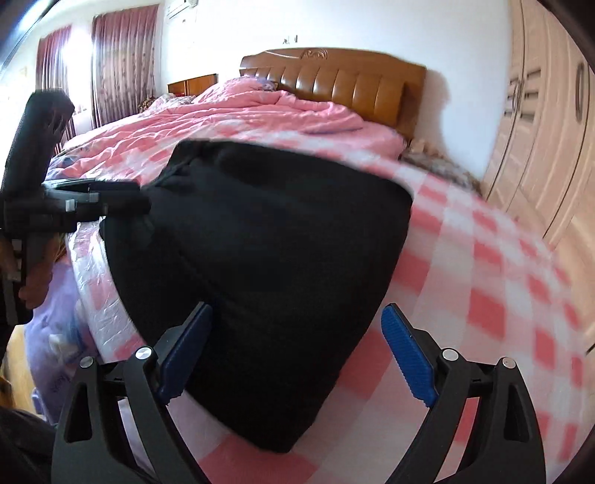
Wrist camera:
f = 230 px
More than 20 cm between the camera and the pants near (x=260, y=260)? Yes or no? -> no
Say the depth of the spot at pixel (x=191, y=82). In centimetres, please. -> 235.4 cm
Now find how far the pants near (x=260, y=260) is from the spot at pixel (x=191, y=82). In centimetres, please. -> 354.3 cm
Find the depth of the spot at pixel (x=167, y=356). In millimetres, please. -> 64 mm
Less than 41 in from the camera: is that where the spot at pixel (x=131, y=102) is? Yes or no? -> no
